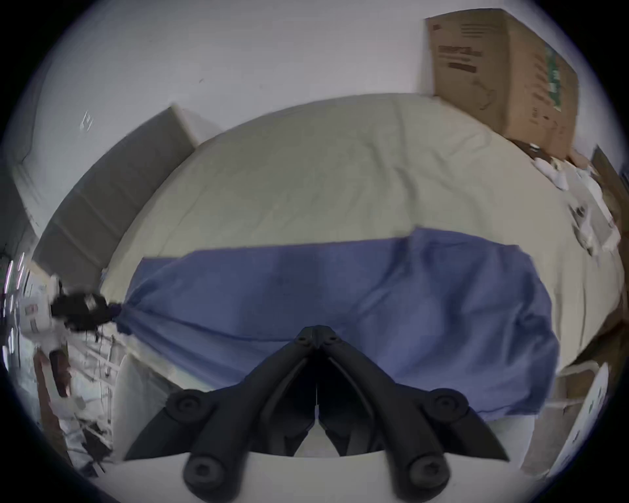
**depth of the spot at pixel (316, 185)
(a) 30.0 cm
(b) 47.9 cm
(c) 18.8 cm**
a

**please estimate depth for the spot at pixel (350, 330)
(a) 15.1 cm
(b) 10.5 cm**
a

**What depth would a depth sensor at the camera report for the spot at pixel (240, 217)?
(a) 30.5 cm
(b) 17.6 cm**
a

